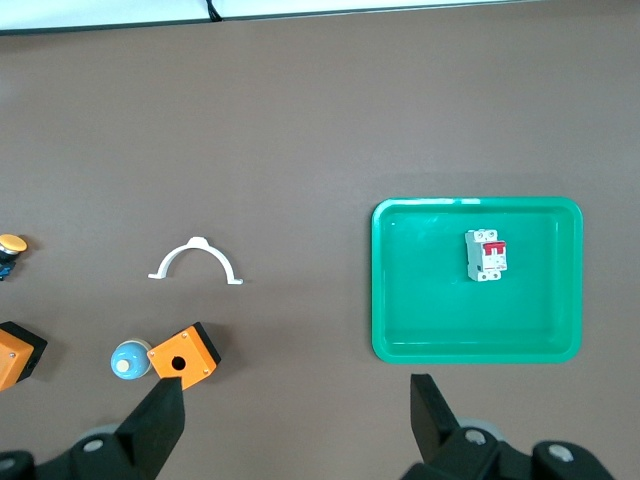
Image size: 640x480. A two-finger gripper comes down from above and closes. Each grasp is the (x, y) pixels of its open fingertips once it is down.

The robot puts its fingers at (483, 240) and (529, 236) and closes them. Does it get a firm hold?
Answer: No

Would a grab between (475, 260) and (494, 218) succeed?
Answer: No

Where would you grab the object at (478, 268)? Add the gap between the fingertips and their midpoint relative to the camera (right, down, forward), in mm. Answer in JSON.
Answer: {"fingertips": [[484, 282], [486, 226]], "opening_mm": 87, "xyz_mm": [252, 21, 596]}

